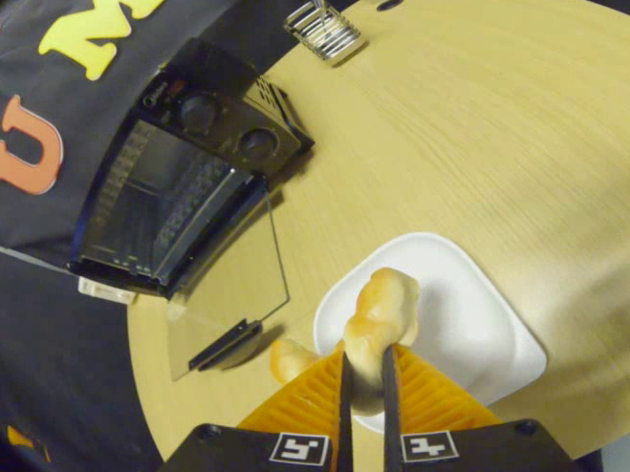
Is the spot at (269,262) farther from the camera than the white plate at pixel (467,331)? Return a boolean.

true

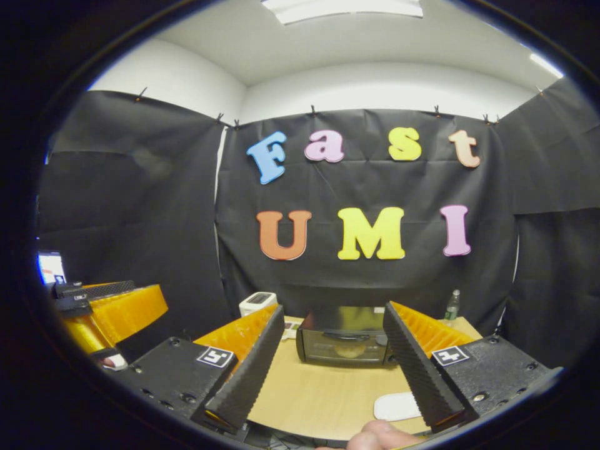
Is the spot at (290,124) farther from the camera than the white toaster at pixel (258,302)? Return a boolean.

true

